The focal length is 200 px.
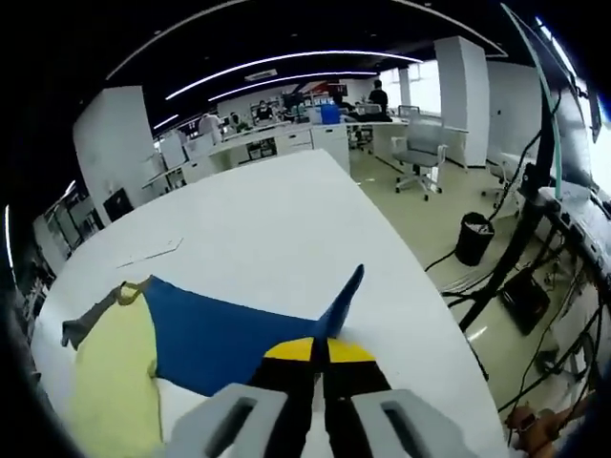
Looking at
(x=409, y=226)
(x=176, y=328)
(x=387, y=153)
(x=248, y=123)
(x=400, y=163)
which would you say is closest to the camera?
(x=176, y=328)

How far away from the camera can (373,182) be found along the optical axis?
94.61 inches

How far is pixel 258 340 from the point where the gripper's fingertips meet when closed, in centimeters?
12.2

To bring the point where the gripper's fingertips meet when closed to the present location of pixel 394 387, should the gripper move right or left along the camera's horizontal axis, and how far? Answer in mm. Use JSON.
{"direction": "right", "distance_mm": 65}

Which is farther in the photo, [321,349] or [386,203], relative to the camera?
[386,203]

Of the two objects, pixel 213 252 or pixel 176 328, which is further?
pixel 213 252

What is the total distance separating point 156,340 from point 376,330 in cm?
30.4

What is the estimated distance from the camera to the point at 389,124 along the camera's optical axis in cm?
203.3

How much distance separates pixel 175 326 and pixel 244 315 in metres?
0.12

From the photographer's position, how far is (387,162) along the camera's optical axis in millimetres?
2905

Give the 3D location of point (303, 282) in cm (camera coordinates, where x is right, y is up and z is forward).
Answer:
(-1.7, -5.2, 27.6)

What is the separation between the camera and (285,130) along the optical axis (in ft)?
7.14

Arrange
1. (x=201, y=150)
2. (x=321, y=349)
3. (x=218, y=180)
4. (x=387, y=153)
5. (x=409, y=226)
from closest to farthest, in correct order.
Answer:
(x=321, y=349)
(x=218, y=180)
(x=409, y=226)
(x=201, y=150)
(x=387, y=153)

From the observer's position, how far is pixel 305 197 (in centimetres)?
48.5

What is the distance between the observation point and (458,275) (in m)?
1.13

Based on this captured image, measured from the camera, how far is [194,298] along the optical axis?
0.875 feet

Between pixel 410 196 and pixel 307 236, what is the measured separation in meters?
2.06

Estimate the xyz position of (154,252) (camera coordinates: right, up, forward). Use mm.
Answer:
(-427, -17, 408)

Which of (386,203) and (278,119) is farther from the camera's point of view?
(278,119)

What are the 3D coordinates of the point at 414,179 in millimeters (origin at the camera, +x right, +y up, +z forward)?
(1183, 786, 2109)

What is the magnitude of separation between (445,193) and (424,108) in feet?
11.74

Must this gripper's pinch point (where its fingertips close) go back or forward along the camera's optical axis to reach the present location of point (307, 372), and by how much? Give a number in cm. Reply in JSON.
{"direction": "back", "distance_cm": 5.6}

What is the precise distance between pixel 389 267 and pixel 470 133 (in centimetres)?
410.4

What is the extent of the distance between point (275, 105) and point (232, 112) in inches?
55.86

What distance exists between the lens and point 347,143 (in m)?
2.09

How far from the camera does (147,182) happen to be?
6.129ft

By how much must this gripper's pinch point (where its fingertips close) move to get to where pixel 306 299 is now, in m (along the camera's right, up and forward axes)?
(-0.022, -0.013, 0.125)
